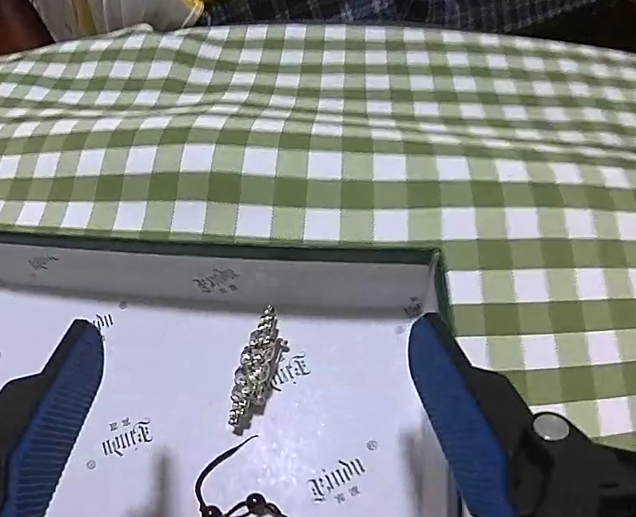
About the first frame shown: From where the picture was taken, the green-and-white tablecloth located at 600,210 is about 21.1cm away.
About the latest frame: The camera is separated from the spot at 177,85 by 30.4cm.
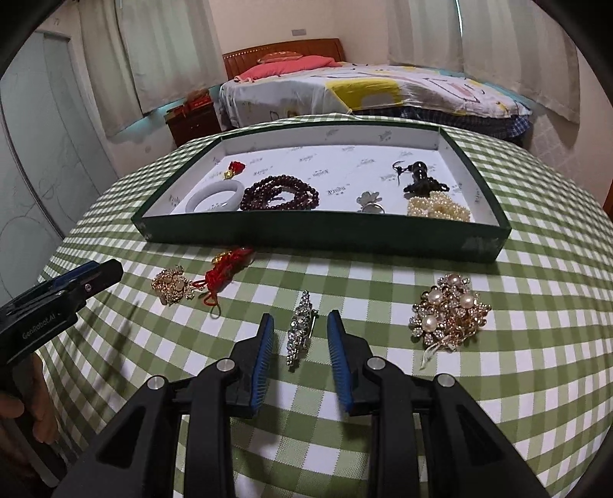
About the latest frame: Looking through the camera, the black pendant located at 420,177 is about 19.6cm away.
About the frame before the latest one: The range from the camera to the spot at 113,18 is 38.4cm.
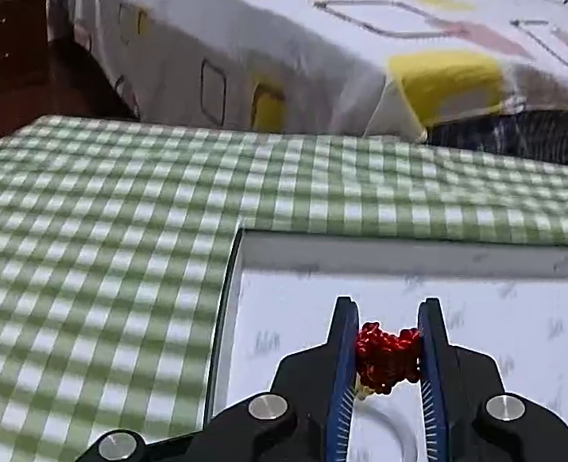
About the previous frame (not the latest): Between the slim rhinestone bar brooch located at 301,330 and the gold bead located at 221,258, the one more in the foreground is the slim rhinestone bar brooch.
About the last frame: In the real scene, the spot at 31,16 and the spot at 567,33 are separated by 196.1cm, point to point.
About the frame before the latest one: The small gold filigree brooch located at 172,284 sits 16.5cm from the camera.
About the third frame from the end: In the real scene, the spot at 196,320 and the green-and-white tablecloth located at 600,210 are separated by 18.5cm, point to point.
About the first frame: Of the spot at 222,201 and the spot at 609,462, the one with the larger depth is the spot at 222,201.
